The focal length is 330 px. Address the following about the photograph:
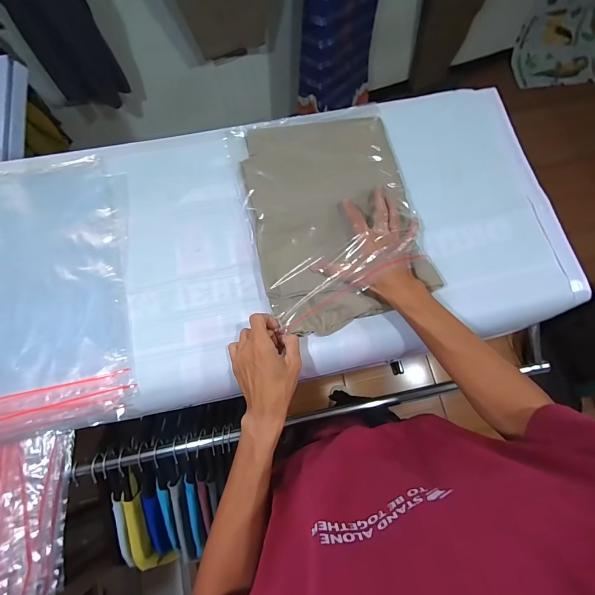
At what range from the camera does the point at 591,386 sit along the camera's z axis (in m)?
1.54

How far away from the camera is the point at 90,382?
48.1cm

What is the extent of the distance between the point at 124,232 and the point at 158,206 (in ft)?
0.24

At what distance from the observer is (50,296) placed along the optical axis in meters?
0.52

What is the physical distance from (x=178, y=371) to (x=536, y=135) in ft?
7.00

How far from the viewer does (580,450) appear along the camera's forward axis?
27.7 centimetres

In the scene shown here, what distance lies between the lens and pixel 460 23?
1.54 meters

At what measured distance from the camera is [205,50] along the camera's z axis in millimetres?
1333

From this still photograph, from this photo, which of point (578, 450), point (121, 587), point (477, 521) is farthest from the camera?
point (121, 587)

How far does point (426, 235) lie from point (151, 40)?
138.0cm

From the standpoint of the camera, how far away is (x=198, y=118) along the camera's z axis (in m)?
1.54

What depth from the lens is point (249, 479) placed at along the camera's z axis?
414 mm

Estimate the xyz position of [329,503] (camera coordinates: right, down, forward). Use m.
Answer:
(0.030, 0.190, 0.309)

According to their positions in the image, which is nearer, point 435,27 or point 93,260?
point 93,260

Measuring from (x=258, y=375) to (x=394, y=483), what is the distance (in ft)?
0.68

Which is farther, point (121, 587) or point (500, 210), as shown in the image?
point (121, 587)

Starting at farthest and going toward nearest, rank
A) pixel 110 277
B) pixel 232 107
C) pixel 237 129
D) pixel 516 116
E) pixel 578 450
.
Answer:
1. pixel 516 116
2. pixel 232 107
3. pixel 237 129
4. pixel 110 277
5. pixel 578 450

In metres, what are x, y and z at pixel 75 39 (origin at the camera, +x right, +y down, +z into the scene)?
(-0.673, -0.784, 1.015)

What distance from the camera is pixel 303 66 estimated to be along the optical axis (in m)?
1.36

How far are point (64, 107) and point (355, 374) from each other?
161.3cm

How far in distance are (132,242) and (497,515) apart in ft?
1.89

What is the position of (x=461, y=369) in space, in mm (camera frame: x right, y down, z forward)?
(214, 95, 436)
